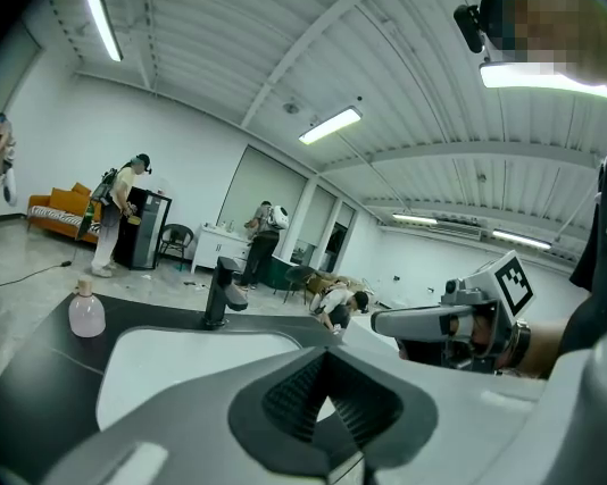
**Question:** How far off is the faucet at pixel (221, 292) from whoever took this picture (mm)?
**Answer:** 379 millimetres

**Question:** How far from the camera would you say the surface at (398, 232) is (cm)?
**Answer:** 474.5 centimetres

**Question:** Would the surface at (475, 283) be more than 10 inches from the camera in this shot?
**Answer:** nope

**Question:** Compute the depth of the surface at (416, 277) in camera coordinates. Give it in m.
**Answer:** 4.038 metres

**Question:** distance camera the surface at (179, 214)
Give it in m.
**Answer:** 2.738 metres

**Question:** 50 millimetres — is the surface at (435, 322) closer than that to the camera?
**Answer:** nope

